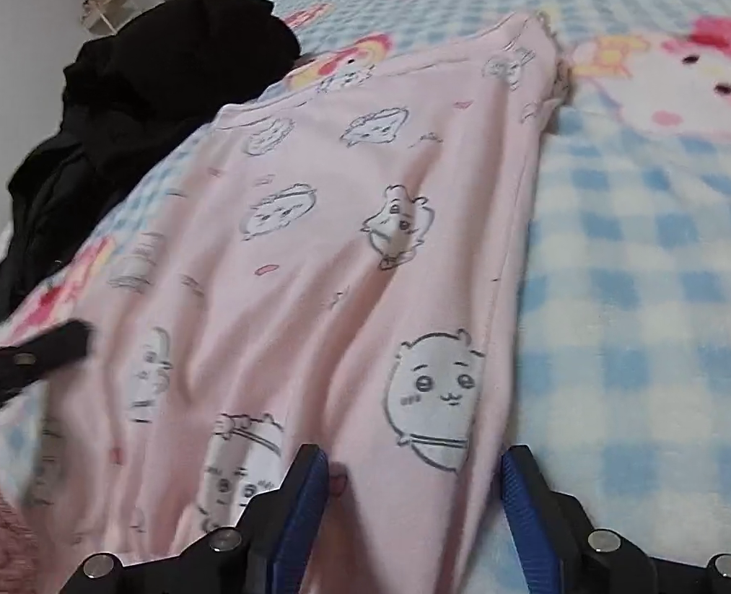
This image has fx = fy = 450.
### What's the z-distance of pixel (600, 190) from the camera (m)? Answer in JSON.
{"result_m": 0.149}

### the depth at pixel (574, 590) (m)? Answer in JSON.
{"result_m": 0.059}

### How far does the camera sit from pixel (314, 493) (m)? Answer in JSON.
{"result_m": 0.099}

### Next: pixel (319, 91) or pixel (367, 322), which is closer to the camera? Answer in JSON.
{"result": "pixel (367, 322)"}

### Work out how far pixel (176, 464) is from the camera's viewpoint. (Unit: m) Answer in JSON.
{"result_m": 0.142}

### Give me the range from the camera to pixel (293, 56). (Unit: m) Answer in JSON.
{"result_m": 0.447}

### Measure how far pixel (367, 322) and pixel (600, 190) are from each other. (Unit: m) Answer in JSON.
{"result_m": 0.101}

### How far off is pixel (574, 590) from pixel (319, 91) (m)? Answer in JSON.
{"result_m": 0.304}

